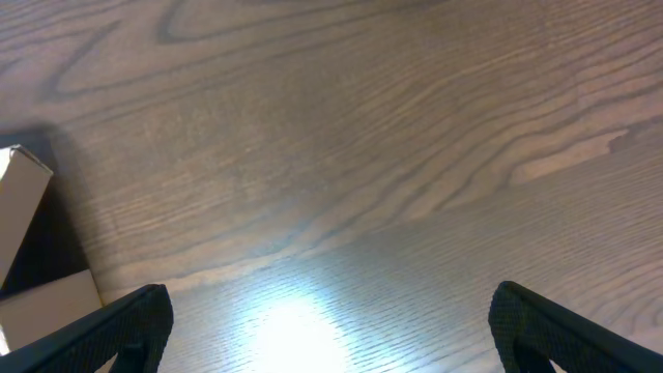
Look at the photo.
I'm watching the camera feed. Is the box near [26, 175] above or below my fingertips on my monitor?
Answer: above
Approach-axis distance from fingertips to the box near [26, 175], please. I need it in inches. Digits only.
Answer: 8.7
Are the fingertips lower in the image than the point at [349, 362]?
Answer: no
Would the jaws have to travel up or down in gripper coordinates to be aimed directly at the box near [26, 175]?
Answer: down
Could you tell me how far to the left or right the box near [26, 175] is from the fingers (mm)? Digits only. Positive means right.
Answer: -292
